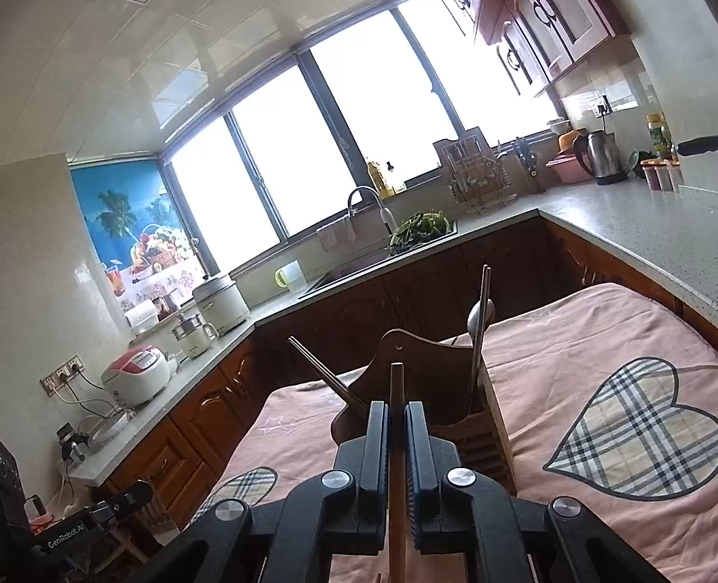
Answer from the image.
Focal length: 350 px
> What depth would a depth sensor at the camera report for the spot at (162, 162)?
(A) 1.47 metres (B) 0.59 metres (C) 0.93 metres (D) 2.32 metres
(D)
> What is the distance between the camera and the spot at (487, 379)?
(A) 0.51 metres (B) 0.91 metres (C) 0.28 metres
(C)
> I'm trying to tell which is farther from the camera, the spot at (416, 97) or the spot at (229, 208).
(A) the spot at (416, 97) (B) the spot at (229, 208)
(B)
